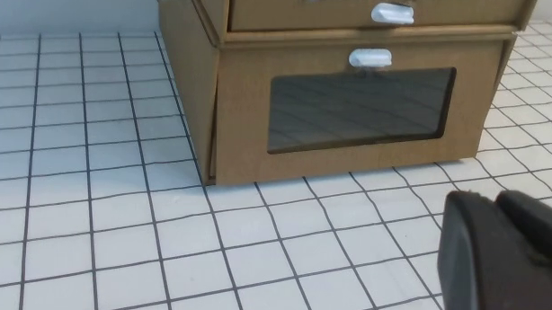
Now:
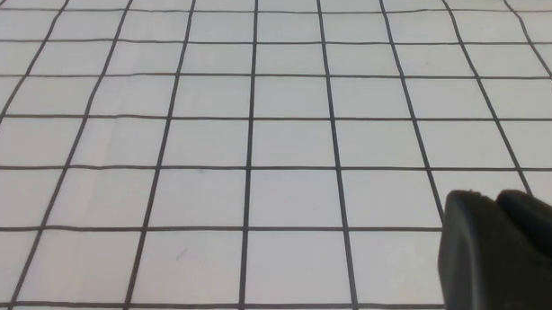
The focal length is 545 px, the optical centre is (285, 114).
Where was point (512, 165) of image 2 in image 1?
out of view
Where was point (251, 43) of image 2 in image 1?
[18, 283]
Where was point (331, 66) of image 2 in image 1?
[100, 300]
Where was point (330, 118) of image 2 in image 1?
out of view
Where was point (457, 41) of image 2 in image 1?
[219, 248]
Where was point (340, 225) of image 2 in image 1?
out of view
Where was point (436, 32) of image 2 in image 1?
[201, 240]
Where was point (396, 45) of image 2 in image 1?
[164, 261]
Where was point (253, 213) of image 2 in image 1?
out of view
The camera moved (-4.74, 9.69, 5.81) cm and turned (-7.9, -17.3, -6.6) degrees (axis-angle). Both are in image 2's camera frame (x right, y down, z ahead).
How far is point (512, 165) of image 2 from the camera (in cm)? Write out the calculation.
Same point in image 1: out of view, so can't triangulate
Estimated depth ~ 29.4 cm
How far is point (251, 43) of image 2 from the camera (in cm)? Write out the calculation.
Same point in image 1: (18, 283)
Lens distortion: small
With the camera's turn undone = (18, 283) rotated by (7.9, 17.3, 6.6) degrees = (194, 173)
Parallax in y = 173 - 43 = 130 px
Pixels from centre = 173 - 114 = 59 px
Depth = (focal length * move down - pixels from centre * move ahead) / parallax = (545 * 9.69 - 59 * 5.81) / 130 = (5281.05 - 342.79) / 130 = 4938.26 / 130 = 38.0 cm
